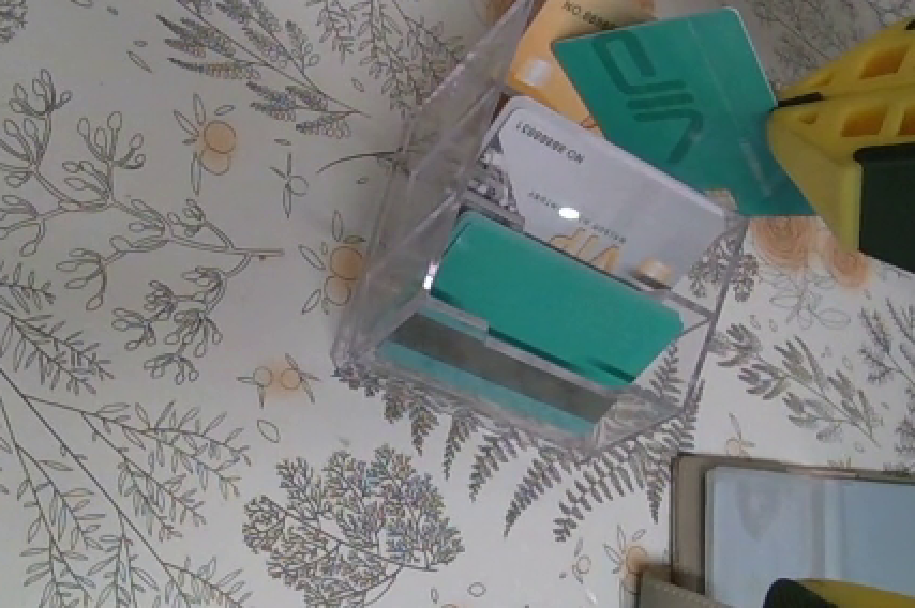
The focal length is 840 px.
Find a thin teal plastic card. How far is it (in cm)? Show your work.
Location: (661, 93)
Endpoints: (622, 147), (775, 99)
Size in pixels = √((775 - 622)² + (147 - 99)²) = 160 px
Real size ≈ 4.8 cm
Depth = focal length × real size / size in pixels = 840 × 4.8 / 160 = 25.2 cm
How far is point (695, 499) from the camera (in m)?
0.317
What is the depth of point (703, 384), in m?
0.331
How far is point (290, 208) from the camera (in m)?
0.271
